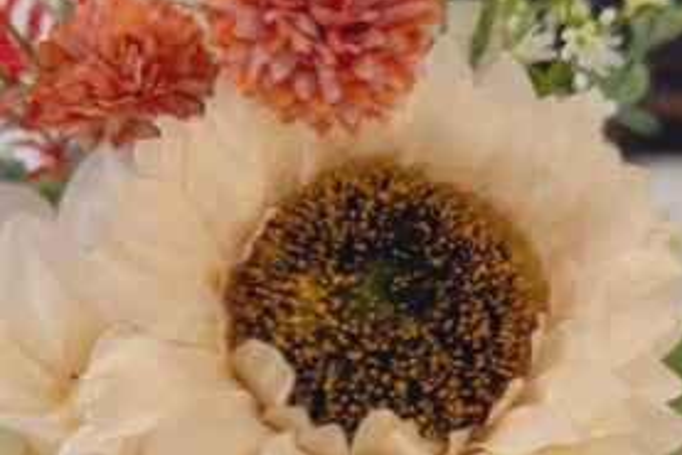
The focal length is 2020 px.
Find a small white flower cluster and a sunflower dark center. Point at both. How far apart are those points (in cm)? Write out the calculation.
Small white flower cluster: at (572, 3), depth ~ 46.8 cm
Sunflower dark center: at (390, 298), depth ~ 43.8 cm
Difference in the image plane ~ 8.2 cm
Depth difference = 46.8 - 43.8 = 3.0 cm
Distance = sqrt(difference in the image plane**2 + depth difference**2) = sqrt(8.2**2 + 3.0**2) = 8.7 cm
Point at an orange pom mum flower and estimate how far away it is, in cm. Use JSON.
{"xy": [326, 1], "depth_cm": 38.5}
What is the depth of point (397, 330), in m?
0.435
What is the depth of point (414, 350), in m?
0.436
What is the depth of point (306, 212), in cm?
43.6
